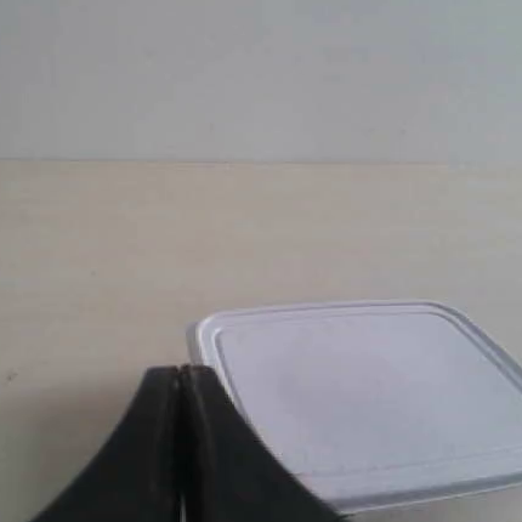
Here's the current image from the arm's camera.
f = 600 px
Q1. Advance the TCP 9 centimetres along its approach direction: would it remain short of the container at 383,406?
A1. Yes.

Q2. Give the lateral move that would center the gripper on the container at 383,406. Give it in cm. Leave out the unit. Use signs: + is right.
A2. +10.3

